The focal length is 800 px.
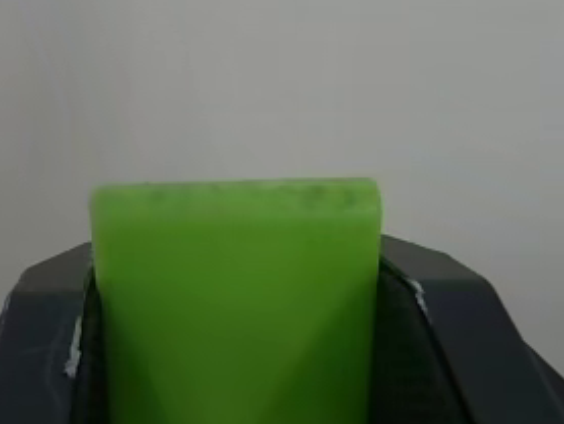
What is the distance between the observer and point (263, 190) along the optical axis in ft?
0.261

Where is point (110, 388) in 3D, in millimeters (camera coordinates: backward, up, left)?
(-82, -18, 18)

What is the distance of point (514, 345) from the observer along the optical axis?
71mm

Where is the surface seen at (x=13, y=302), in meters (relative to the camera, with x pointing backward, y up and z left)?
(-0.072, -0.009, 0.025)

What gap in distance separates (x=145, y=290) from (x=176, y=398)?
0.042ft

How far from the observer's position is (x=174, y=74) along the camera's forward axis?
0.146 metres

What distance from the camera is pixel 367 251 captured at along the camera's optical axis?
0.266 ft

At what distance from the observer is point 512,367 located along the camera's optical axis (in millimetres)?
69

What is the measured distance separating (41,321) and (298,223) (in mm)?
26

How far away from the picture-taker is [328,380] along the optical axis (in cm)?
8.5

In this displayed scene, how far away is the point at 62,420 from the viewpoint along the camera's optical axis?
0.061m

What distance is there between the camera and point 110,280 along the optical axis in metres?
0.078
